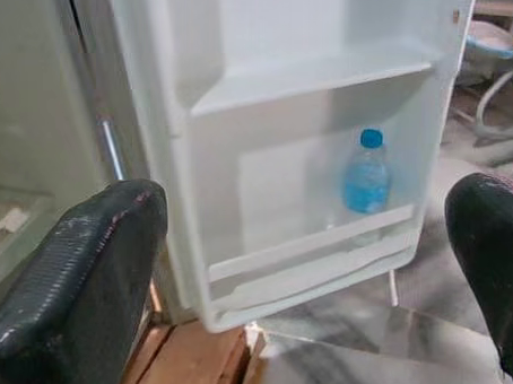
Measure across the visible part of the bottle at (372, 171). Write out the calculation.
Actual span ≈ 6.5 cm
Edge pixels: (346, 168), (390, 174)
Span in the image = √((390 − 346)² + (174 − 168)²) = 44 px
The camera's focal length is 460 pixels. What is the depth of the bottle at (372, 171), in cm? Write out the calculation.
Depth = focal length × actual span / span in the image = 460 × 6.5 / 44 = 68.0 cm
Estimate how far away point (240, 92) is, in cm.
50.4
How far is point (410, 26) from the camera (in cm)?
57.4
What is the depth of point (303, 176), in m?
0.666
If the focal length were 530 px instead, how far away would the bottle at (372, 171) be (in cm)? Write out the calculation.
Depth = focal length × actual span / span in the image = 530 × 6.5 / 44 = 78.3 cm
